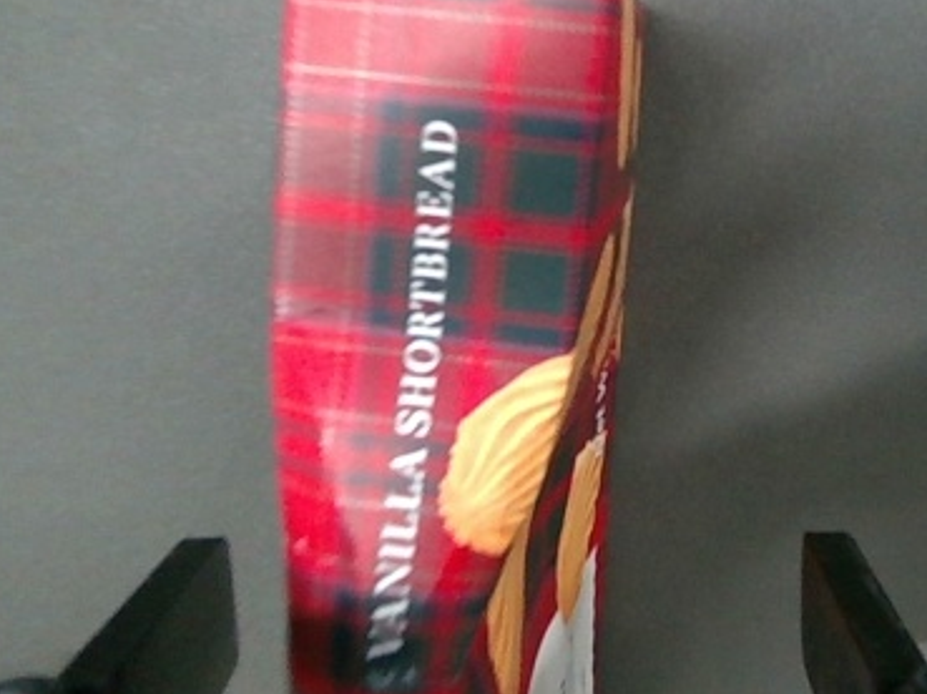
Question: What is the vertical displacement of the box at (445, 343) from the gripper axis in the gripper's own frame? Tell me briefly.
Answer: Nudge it 0.047 metres up.

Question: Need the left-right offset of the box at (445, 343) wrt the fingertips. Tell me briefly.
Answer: 0.004 metres left or so.

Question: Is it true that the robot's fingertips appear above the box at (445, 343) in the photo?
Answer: No.

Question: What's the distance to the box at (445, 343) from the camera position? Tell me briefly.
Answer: It's 0.115 metres away.

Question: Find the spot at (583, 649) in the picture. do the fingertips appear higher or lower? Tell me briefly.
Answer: The fingertips are higher in the picture.

